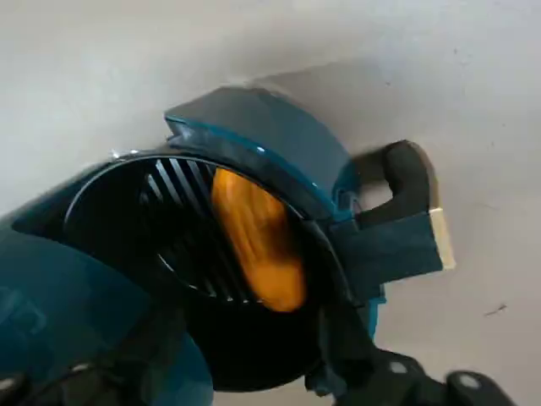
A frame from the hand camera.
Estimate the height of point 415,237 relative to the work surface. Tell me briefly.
It's 0.121 meters up.

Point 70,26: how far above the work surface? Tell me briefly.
Its height is 0.000 meters.

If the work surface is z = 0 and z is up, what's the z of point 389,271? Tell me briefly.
Its height is 0.123 meters.

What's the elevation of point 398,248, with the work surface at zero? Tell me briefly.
Its height is 0.121 meters.

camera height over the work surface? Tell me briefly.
The camera is at 0.262 meters.

